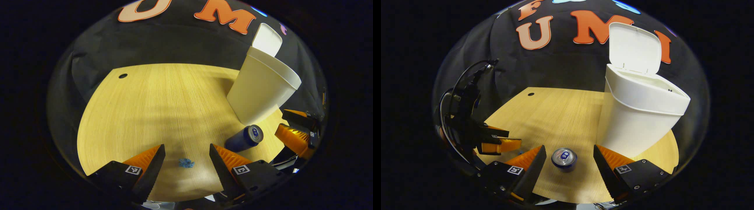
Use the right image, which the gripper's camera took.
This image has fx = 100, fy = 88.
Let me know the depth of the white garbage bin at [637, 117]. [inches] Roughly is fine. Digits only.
5
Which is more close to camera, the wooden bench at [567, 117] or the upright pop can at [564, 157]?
upright pop can
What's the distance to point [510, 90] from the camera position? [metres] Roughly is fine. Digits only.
0.69
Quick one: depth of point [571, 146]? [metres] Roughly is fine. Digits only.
0.32
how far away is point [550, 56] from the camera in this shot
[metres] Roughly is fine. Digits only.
0.53
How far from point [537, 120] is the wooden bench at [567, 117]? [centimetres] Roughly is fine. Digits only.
15
